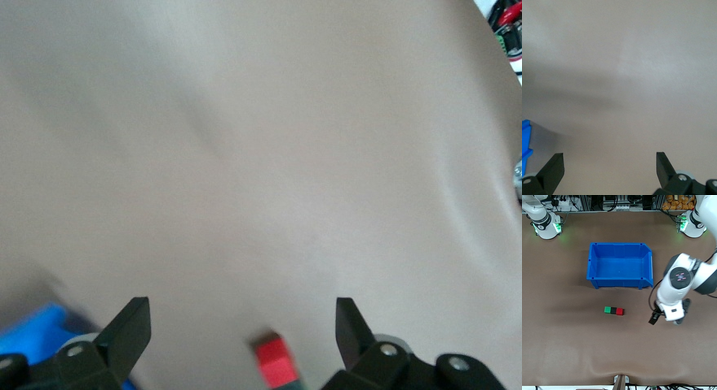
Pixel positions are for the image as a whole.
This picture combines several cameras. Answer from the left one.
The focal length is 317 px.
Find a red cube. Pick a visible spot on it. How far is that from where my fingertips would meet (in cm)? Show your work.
Where the fingertips would meet: at (243, 317), depth ≈ 16.4 cm
Red cube: at (273, 362), depth ≈ 35.7 cm
Forward = object depth − fingertip depth = 35.7 − 16.4 = 19.3 cm
Right of the fingertips ≈ 2.2 cm
Down from the fingertips ≈ 12.5 cm
Distance = √(forward² + right² + down²) = √(19.3² + 2.2² + 12.5²) = 23.1 cm
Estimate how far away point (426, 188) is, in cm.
35.5
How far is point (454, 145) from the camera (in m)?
0.346
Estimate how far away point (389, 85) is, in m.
0.332
